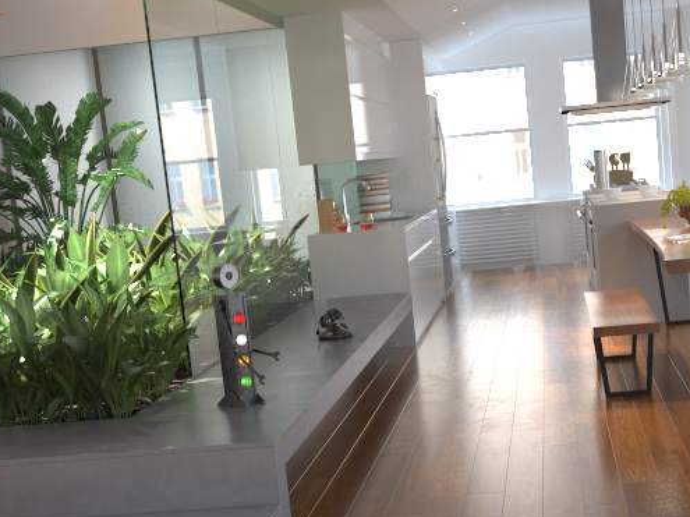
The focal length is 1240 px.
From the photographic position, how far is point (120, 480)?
4244 mm

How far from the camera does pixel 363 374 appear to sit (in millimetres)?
7486

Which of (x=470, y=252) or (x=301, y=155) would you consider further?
(x=470, y=252)

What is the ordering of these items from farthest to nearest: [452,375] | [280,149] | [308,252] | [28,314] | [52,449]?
[308,252]
[280,149]
[452,375]
[28,314]
[52,449]

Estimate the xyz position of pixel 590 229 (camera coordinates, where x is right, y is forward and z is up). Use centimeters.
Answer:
(195, 976, 23)

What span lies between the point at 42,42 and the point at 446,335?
11.9ft

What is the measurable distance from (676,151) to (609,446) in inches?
331

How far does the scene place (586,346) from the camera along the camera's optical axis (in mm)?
7642

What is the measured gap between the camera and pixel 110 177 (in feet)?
26.1

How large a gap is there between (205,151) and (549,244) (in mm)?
7621

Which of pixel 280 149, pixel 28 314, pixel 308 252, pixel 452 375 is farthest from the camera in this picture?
pixel 308 252

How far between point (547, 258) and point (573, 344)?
5.61 metres

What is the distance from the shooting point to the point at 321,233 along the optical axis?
28.3 ft

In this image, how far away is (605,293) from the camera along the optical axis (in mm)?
7088

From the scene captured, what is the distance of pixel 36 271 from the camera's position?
590 cm

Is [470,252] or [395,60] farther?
[470,252]

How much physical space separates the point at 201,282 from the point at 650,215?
366 centimetres

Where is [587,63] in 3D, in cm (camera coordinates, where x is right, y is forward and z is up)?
(258, 1318, 207)

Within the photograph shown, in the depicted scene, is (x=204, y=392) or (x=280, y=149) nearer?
(x=204, y=392)

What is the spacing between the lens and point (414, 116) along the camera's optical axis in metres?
10.8

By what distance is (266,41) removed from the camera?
25.8 ft

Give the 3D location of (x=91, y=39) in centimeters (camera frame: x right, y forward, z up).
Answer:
(-182, 919, 157)

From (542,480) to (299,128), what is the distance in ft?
14.0
